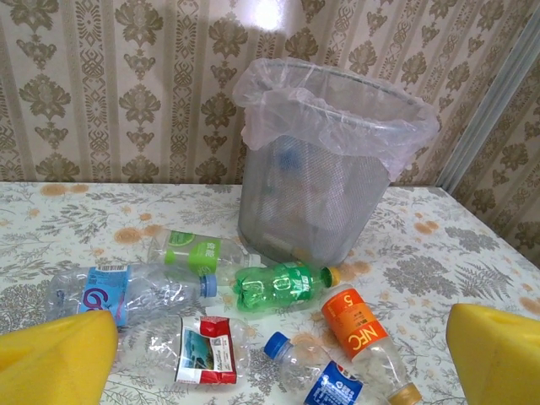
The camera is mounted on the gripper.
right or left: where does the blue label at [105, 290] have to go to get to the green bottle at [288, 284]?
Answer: right
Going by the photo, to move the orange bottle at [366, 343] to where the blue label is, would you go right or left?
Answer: left
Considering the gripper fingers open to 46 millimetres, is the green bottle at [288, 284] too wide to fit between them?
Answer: yes
